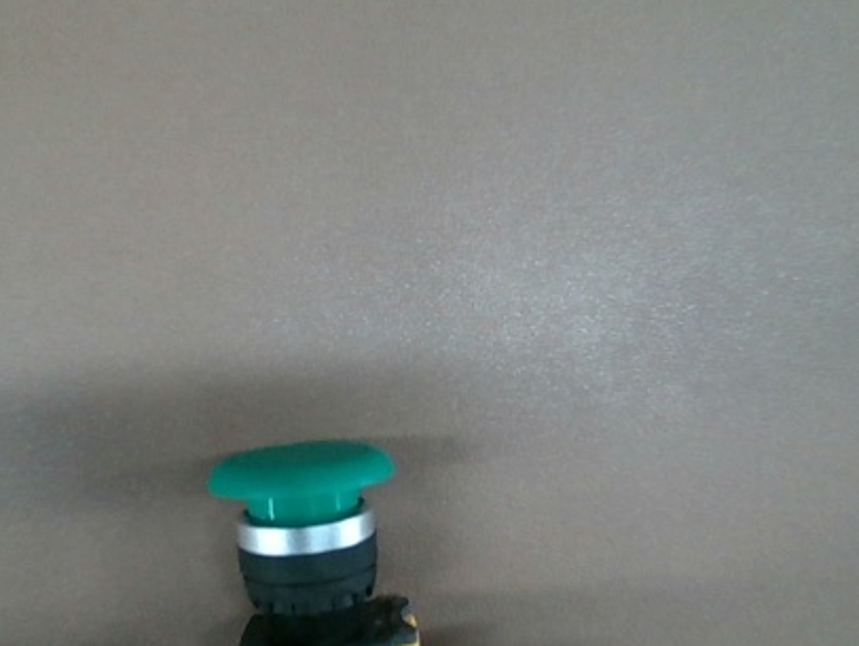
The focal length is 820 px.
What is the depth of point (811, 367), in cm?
19.0
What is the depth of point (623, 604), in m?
0.193
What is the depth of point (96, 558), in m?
0.194
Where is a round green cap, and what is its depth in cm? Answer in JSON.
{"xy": [307, 481], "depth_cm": 16.8}
